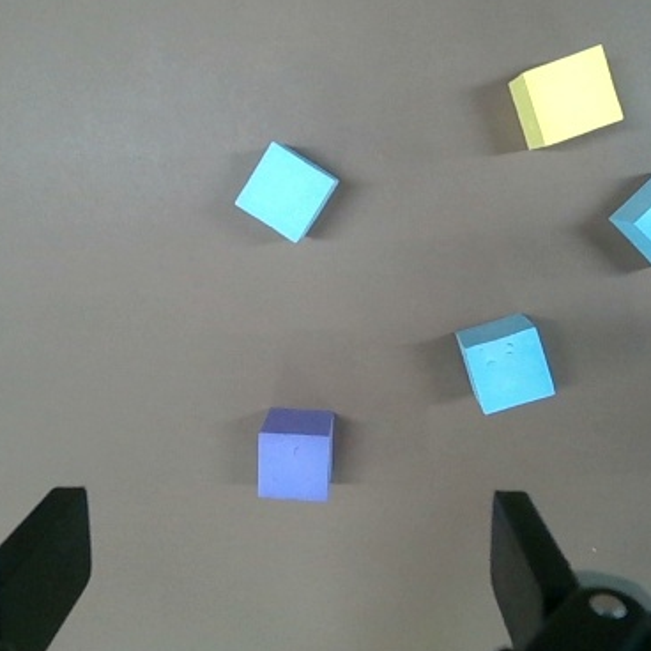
What horizontal-and-vertical displacement aligns the gripper with the light blue block seen at (285, 193)? Reply in plain English.

The horizontal and vertical correction to target the light blue block seen at (285, 193) is 2.8 cm left and 9.0 cm up.

How far ahead, along the approach direction, is the light blue block seen at (285, 193) from the gripper fingers? Reply in plain English.

In the gripper's forward direction, the gap from the tips to the light blue block seen at (285, 193) measures 39.5 cm.

How far ahead of your fingertips is the purple cube seen at (294, 441), counting only the way the gripper faces? Reply in plain English.

The approach depth from the fingertips to the purple cube seen at (294, 441) is about 40.8 cm.

